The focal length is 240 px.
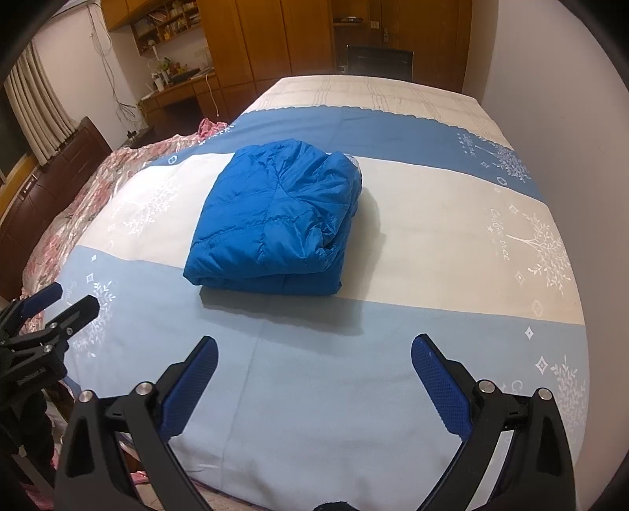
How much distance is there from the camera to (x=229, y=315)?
33.0 centimetres

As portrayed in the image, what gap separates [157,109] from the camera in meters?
1.842

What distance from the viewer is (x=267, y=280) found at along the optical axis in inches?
12.33

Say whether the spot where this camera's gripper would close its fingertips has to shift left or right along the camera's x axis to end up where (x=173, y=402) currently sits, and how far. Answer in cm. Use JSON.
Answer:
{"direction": "left", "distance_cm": 5.0}

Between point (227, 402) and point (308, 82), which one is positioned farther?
point (308, 82)

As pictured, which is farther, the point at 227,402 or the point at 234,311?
the point at 234,311

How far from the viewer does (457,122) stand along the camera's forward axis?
605 mm

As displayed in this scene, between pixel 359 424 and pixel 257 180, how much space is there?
36.4cm

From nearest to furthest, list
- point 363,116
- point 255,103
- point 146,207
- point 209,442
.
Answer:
point 209,442
point 146,207
point 363,116
point 255,103

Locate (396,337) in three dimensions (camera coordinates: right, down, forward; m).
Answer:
(0.107, 0.091, 0.294)

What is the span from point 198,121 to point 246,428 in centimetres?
278.9

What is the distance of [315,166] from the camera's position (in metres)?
0.330

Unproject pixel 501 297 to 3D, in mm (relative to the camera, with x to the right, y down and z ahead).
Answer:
(302, 48, 301)

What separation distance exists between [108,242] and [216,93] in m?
2.139

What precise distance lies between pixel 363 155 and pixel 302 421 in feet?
1.708

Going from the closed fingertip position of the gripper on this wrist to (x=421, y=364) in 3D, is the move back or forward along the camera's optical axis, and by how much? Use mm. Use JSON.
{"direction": "back", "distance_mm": 27}

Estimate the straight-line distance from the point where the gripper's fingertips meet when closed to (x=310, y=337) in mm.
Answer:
184

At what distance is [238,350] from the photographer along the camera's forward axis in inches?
11.88

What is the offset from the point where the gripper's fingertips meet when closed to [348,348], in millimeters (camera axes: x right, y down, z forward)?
(42, 66, 165)

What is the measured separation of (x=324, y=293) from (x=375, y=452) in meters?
0.220

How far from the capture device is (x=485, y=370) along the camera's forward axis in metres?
0.252

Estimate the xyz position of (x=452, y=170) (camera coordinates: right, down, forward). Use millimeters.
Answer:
(321, -227, 463)

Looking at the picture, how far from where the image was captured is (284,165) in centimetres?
34.8

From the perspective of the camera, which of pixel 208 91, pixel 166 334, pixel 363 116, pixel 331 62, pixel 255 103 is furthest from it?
pixel 208 91

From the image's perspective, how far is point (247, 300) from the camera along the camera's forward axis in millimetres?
339

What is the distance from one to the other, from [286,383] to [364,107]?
78.5 centimetres
